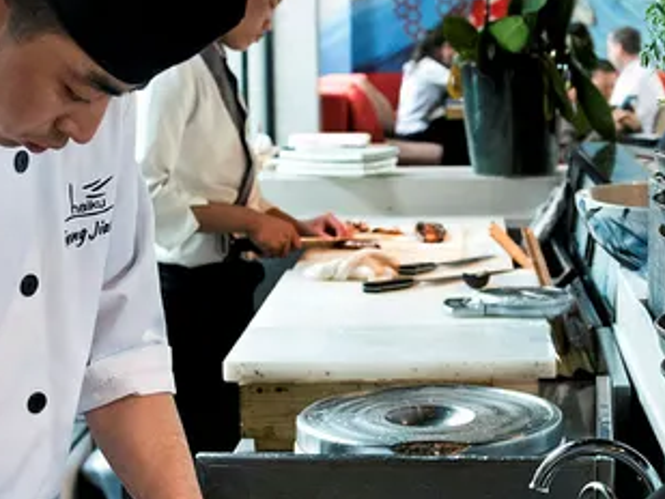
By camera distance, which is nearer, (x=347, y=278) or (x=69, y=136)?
(x=69, y=136)

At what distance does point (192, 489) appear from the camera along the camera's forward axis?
191 cm

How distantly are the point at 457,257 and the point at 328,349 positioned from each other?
134 centimetres

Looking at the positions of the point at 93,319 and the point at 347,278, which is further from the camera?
the point at 347,278

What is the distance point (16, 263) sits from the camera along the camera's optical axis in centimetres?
187

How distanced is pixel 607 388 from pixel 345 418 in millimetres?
709

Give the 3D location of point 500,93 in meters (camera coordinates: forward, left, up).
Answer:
(5.90, -0.62, 0.57)

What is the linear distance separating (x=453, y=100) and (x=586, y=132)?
5.38m

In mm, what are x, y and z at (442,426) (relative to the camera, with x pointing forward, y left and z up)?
(2623, -181, -292)

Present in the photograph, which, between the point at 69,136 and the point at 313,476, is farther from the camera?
the point at 313,476

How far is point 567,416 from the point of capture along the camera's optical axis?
3048 millimetres

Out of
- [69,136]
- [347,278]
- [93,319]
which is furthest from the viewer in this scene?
[347,278]

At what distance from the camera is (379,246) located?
4993 mm

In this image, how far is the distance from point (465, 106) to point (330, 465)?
13.2 feet

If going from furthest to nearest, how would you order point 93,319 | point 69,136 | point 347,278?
1. point 347,278
2. point 93,319
3. point 69,136

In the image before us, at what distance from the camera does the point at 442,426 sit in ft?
8.61

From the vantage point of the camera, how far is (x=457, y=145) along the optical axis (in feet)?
33.9

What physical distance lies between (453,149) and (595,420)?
7357 millimetres

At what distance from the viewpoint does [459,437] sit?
8.42ft

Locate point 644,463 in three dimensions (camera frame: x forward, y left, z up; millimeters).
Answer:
(1725, -341, -234)

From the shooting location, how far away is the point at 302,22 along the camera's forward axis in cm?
1236

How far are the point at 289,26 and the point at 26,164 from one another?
416 inches

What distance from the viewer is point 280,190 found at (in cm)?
629
